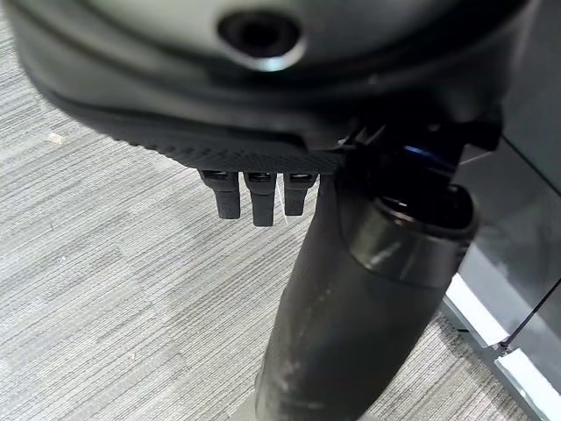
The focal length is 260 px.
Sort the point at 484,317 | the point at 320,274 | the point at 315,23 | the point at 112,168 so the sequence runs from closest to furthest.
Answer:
the point at 315,23, the point at 320,274, the point at 484,317, the point at 112,168

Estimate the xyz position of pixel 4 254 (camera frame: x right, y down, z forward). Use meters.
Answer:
(-0.521, 0.061, 0.471)

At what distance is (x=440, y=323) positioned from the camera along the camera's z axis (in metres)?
0.523

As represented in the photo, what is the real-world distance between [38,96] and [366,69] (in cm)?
82.9

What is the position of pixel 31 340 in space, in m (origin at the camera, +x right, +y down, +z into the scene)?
(-0.435, 0.199, 0.435)

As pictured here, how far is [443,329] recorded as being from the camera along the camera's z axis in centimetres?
52.0

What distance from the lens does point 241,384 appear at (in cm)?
44.9

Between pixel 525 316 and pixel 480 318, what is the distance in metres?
0.078

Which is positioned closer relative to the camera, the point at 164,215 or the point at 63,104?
the point at 63,104

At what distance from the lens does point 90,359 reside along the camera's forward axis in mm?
438

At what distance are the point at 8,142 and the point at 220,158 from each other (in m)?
0.758

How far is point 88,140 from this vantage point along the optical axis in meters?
0.560

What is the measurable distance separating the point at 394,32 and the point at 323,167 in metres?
0.030

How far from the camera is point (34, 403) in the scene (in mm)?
408

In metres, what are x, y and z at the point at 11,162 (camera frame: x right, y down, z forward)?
(-0.568, -0.118, 0.527)

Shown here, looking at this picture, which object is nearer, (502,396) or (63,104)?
(63,104)

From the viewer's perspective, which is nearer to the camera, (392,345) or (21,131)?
(392,345)

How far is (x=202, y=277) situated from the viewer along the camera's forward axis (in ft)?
1.629

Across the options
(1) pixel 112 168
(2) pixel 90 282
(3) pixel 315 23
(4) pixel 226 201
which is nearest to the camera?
(3) pixel 315 23

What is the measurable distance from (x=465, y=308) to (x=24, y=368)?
716 millimetres

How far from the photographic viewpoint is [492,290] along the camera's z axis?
1.394ft

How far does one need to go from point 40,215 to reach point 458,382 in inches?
33.42

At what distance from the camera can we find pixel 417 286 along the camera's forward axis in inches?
2.10
